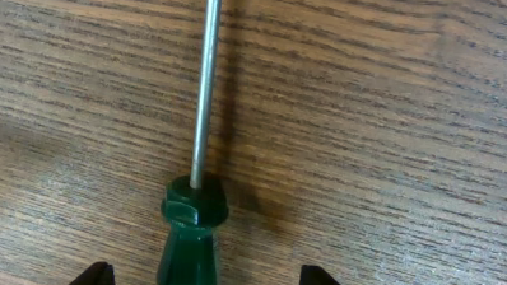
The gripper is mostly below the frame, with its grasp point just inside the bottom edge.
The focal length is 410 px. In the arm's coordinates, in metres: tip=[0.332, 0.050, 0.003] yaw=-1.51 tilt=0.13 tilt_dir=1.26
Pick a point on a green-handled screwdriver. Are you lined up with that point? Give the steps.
Green-handled screwdriver: pixel (190, 274)
Where the gripper would land: (209, 270)
Error right in the image ~ -0.004 m
Error up in the image ~ -0.001 m
Image right, in the arm's axes = (cos(yaw), sin(yaw)) = (cos(-1.51), sin(-1.51)) = (0.061, -0.998)
Image up, in the arm's axes = (-sin(yaw), cos(yaw)) = (0.998, 0.061)
Move = error right * image right + error up * image up = -0.004 * (0.061, -0.998) + (-0.001) * (0.998, 0.061) = (-0.001, 0.004) m
Target = tip + move = (0.332, 0.050) + (-0.001, 0.004) = (0.331, 0.054) m
Length of the move = sqrt((-0.001)**2 + 0.004**2) = 0.004 m
Lined up (within 0.02 m)? 0.004 < 0.02, so yes
